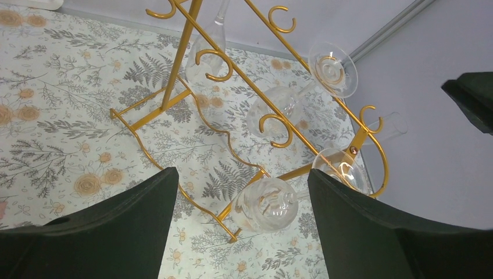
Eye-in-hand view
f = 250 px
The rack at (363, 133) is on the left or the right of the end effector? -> right
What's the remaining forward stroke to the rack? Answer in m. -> 0.106
